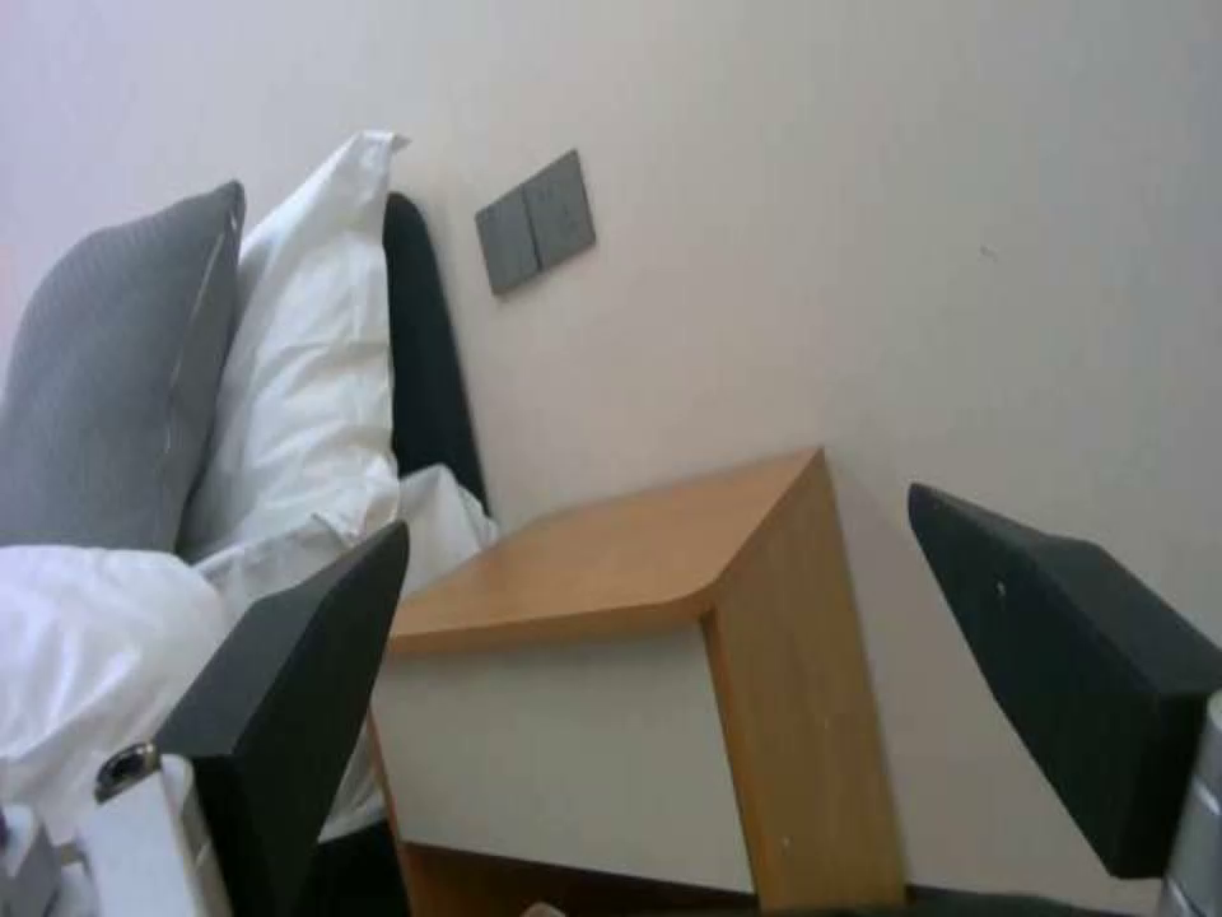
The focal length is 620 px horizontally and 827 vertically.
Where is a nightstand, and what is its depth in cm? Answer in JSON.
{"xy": [630, 696], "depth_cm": 43.0}
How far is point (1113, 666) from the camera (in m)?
0.07
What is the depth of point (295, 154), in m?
1.03
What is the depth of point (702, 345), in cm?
71.9
